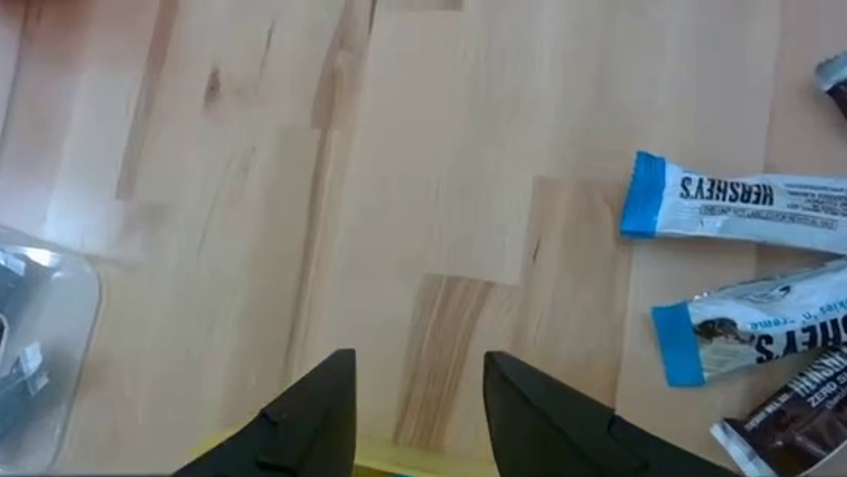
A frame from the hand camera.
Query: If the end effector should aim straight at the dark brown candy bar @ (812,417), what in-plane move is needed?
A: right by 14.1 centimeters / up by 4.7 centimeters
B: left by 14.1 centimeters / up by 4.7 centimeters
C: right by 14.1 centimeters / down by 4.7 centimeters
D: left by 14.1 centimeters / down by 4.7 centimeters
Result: C
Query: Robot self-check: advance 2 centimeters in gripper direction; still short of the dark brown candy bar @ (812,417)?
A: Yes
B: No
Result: A
